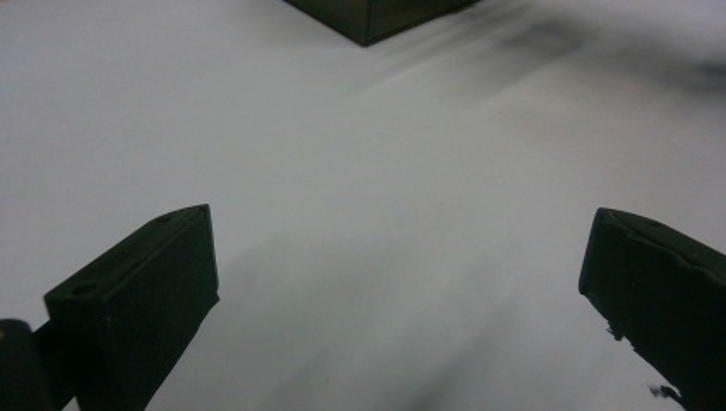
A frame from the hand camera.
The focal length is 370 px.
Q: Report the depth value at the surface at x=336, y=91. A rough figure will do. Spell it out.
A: Twenty-three centimetres
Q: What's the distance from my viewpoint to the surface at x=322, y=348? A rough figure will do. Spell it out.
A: Thirteen centimetres
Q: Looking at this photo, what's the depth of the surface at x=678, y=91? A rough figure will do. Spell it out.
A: Twenty-seven centimetres
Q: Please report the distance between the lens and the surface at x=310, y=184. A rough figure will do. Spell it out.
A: Eighteen centimetres
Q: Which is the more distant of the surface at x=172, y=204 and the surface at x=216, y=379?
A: The surface at x=172, y=204
